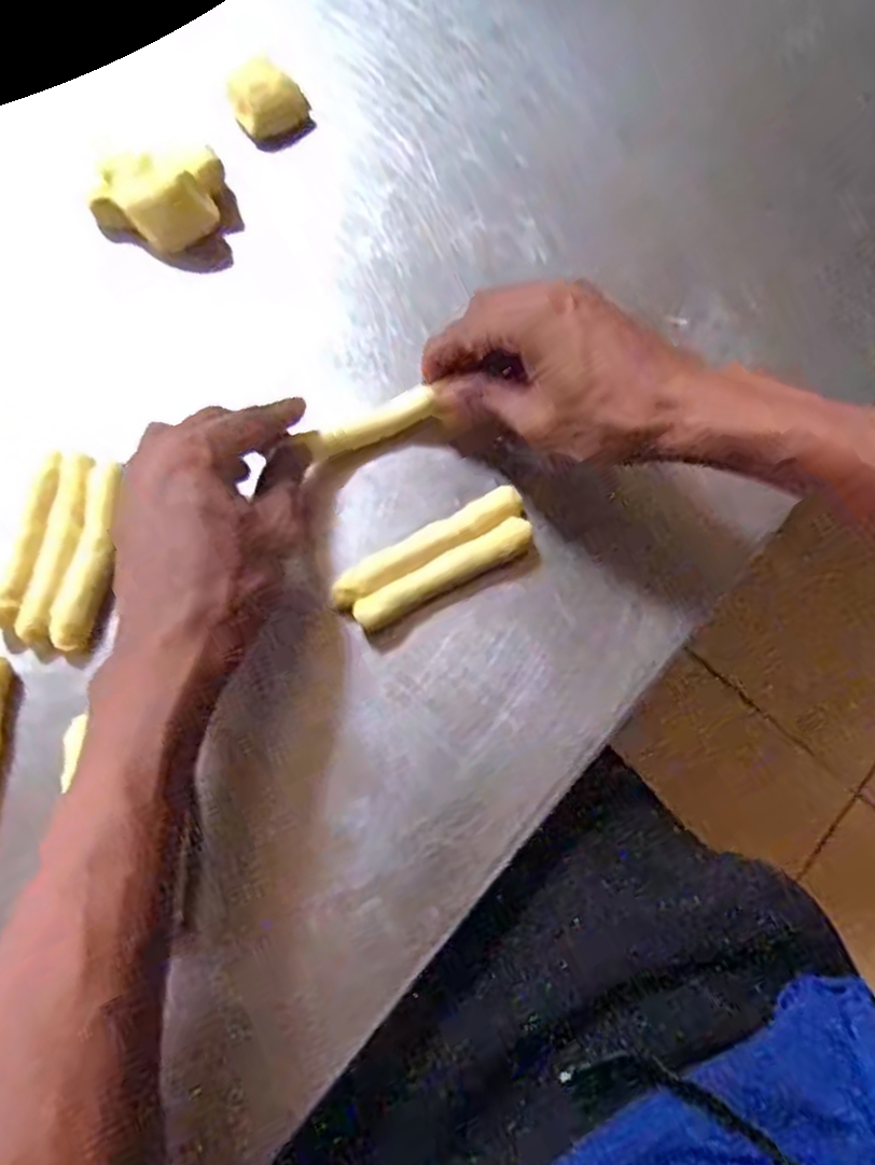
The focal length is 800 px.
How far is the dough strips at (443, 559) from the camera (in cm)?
41.3
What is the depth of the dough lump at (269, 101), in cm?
49.7
